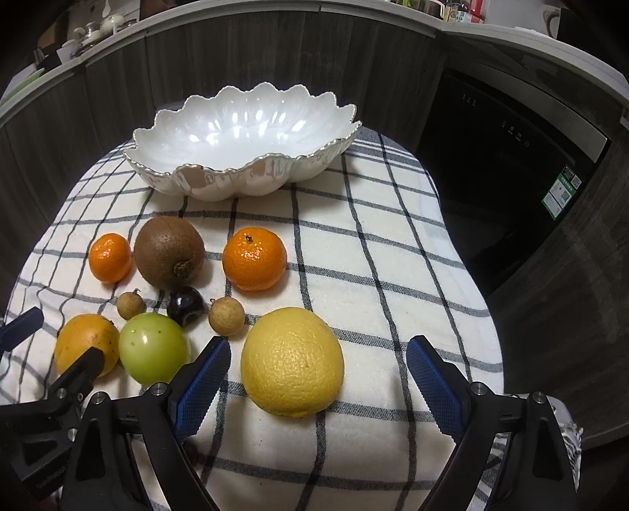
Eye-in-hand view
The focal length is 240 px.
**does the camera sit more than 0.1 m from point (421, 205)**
Yep.

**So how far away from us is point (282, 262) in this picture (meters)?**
0.168 m.

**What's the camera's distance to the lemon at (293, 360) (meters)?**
0.102 m.

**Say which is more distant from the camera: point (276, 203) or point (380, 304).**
Point (276, 203).

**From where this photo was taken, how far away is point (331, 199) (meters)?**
0.249 m.

